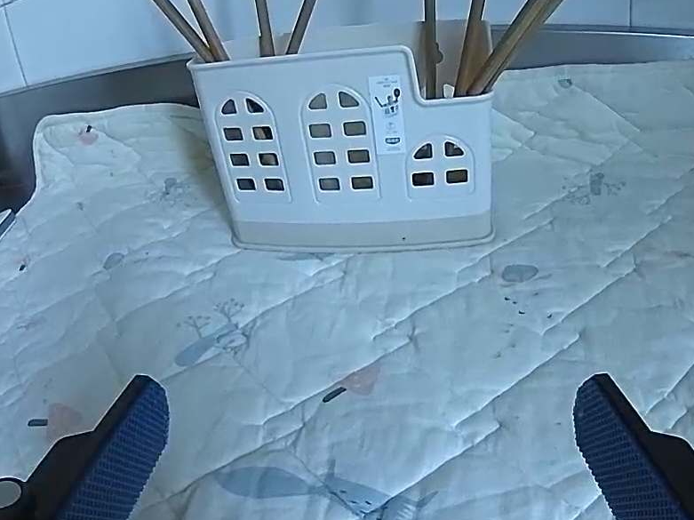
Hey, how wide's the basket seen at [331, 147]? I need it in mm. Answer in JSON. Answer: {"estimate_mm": 187}
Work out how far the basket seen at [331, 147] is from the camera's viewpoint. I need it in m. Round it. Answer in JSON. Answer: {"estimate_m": 0.35}
